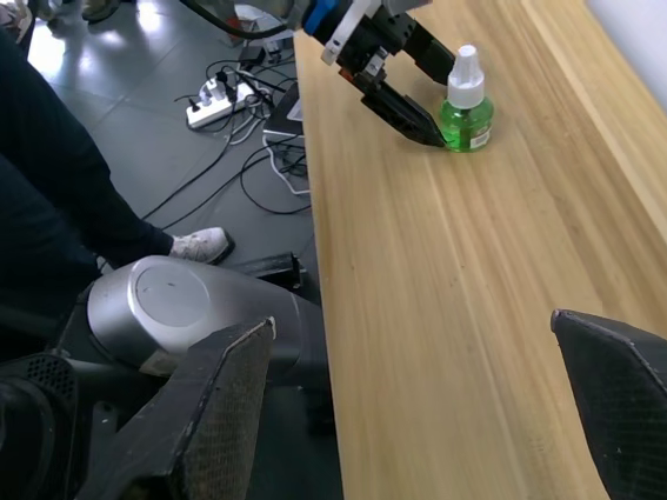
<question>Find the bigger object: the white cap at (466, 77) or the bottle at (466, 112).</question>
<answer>The bottle.</answer>
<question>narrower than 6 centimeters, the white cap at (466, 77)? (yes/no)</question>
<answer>Yes.</answer>
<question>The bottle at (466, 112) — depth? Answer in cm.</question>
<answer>37.6 centimeters.</answer>
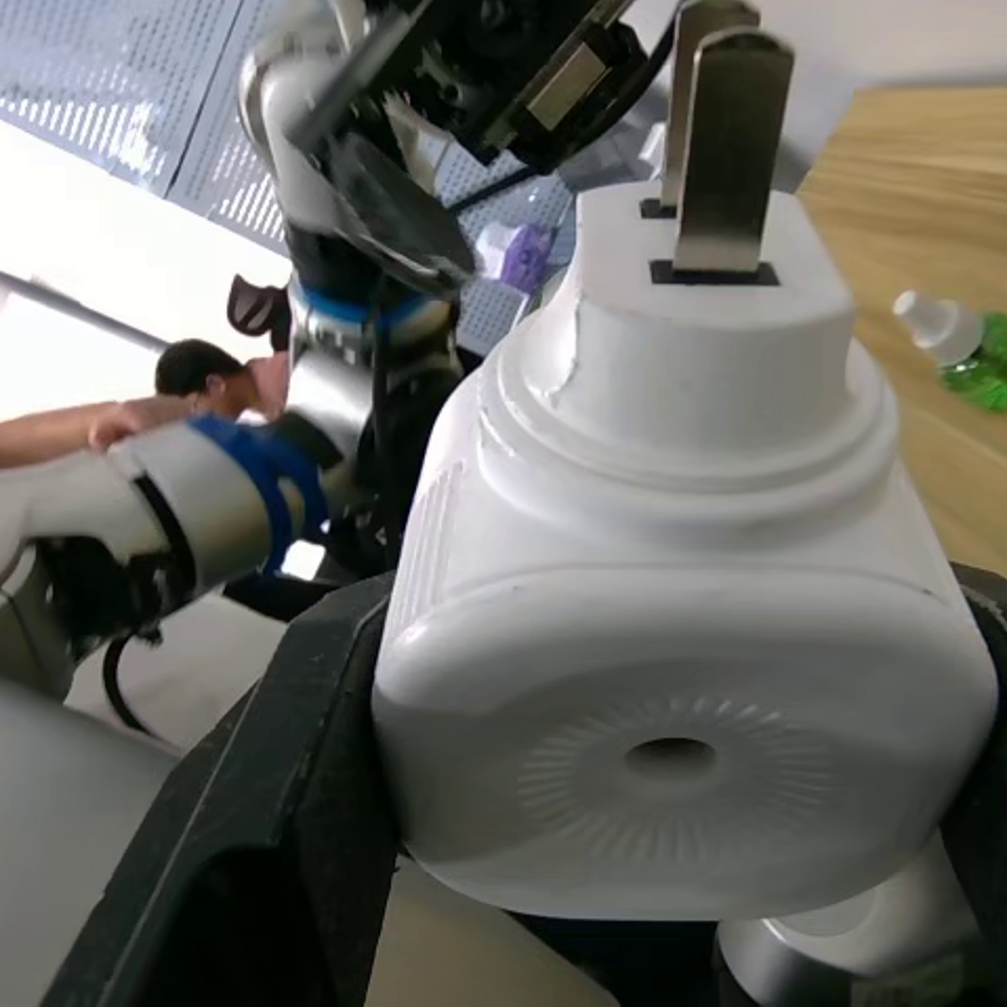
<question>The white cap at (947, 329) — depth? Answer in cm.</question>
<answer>41.4 centimeters.</answer>
